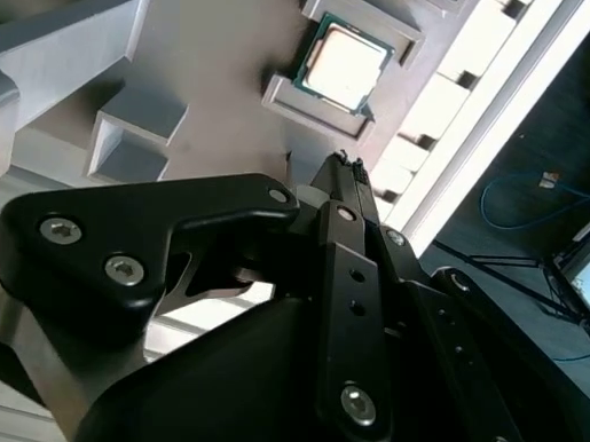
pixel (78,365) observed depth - 2.8 in
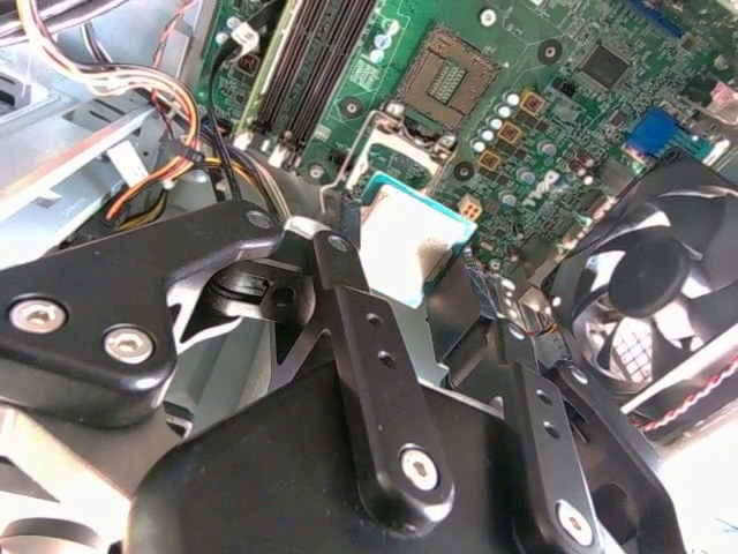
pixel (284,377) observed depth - 4.0 in
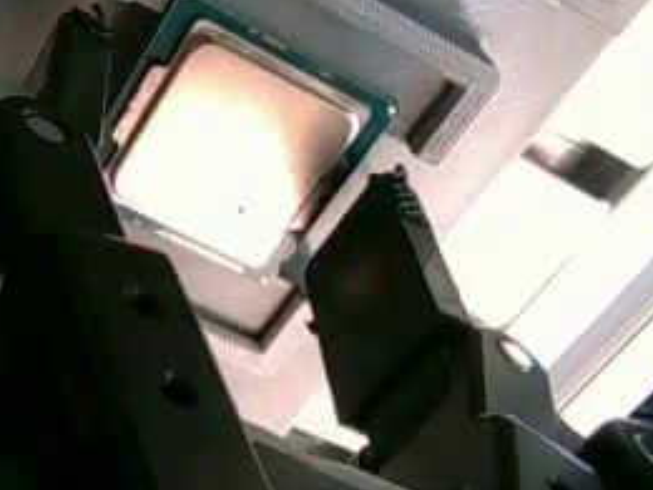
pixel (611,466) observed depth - 4.6 in
